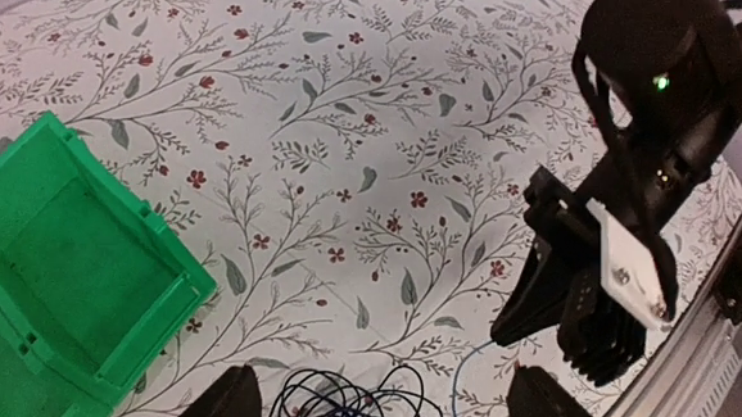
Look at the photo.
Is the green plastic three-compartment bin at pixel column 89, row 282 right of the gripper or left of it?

left

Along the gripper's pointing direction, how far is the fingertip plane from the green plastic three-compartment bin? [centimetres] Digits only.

15.3

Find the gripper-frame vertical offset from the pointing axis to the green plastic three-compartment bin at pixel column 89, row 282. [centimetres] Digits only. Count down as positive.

11.6

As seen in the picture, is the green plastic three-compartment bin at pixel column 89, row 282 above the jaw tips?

yes

